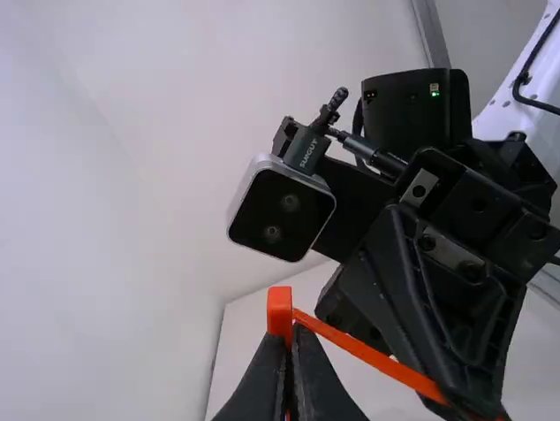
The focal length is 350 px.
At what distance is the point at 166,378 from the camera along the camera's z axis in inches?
25.86

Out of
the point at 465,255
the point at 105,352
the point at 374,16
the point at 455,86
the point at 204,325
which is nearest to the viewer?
the point at 465,255

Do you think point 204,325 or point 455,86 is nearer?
point 455,86

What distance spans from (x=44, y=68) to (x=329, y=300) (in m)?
0.841

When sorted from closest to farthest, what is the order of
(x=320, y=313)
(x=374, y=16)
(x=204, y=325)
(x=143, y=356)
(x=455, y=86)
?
1. (x=320, y=313)
2. (x=455, y=86)
3. (x=143, y=356)
4. (x=374, y=16)
5. (x=204, y=325)

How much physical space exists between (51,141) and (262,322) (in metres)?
0.615

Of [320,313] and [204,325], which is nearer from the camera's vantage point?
[320,313]

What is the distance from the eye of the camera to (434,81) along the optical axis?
0.693 ft

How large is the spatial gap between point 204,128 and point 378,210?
0.756 metres

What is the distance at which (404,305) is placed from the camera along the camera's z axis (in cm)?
11.3

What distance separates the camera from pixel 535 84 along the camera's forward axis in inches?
10.46

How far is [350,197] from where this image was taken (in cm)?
17.5

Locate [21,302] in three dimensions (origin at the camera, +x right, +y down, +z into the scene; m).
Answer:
(-0.336, 0.120, 0.450)

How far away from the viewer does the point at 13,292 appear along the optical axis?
44.7 cm

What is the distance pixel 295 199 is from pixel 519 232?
0.096 meters

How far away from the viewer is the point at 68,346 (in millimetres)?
487

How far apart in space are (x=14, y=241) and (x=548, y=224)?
59.0cm

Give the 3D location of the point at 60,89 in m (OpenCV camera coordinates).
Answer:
(-0.476, -0.261, 0.753)

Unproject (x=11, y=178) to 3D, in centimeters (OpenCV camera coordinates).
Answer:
(-40.5, -4.9, 52.5)

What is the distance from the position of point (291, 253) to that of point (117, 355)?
526 millimetres

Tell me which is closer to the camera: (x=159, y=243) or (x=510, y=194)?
(x=510, y=194)

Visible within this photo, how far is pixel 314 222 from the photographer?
16.6cm

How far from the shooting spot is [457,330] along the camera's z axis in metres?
0.133
